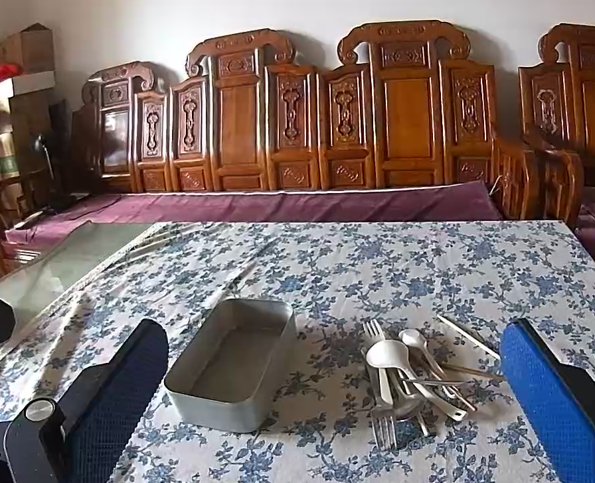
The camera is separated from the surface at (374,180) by 156 centimetres.
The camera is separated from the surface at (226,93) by 168 centimetres.
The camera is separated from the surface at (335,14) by 148 centimetres.
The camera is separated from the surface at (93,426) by 8 centimetres.
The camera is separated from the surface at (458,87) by 139 centimetres.
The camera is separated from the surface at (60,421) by 7 centimetres.
